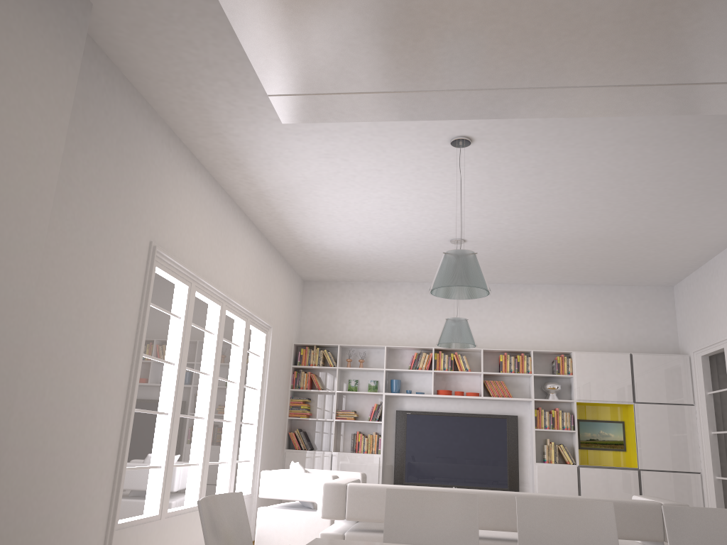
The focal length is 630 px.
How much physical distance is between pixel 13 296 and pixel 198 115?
227 centimetres

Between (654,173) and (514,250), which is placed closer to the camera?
(654,173)

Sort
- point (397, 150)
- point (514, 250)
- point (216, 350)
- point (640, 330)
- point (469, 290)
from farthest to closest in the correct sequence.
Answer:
point (640, 330) → point (514, 250) → point (216, 350) → point (397, 150) → point (469, 290)

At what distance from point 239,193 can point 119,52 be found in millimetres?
2379

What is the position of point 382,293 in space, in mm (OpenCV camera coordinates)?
(283, 513, 9466)

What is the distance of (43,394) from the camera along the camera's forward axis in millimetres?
3513

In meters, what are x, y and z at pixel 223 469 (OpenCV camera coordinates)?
(-1.44, 2.15, 6.45)

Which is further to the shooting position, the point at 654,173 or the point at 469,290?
the point at 654,173

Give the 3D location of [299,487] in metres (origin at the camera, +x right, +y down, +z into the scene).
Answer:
(-0.62, 2.21, 6.10)

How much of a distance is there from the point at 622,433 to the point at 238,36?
730cm

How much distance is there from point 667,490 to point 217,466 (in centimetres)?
554

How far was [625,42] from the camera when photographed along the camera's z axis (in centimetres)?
345

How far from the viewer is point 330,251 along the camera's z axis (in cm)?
812

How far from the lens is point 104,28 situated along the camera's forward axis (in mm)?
3845

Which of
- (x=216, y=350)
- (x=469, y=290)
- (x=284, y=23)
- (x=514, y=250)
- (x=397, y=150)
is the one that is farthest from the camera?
(x=514, y=250)

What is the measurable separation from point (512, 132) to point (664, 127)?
1.10 metres

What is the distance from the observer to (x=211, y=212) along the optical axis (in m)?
5.93

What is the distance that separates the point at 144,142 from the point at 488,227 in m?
3.81

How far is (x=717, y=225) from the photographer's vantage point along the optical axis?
653 centimetres

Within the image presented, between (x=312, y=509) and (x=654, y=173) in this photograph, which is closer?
(x=654, y=173)

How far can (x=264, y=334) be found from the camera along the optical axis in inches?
304

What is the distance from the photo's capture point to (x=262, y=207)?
670 centimetres

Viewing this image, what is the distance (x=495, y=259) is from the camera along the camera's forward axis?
8.09m
